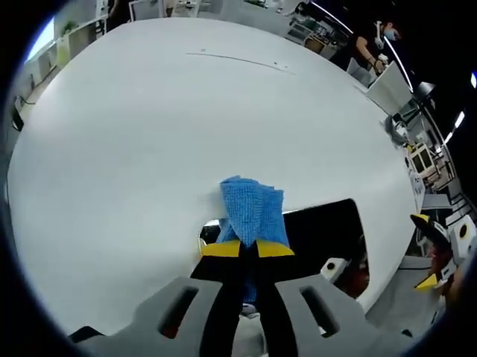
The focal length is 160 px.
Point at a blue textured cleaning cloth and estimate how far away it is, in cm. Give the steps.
Location: (252, 202)
Opposite edges: (253, 243), (257, 181)
Apparent span = sqrt((257 - 253)^2 + (243 - 181)^2) = 62 px
Physical span ≈ 5.1 cm
Depth = focal length * physical span / apparent span = 160 * 5.1 / 62 = 13.2 cm
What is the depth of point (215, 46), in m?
0.334
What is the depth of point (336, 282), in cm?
14.3
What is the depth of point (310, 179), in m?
0.203
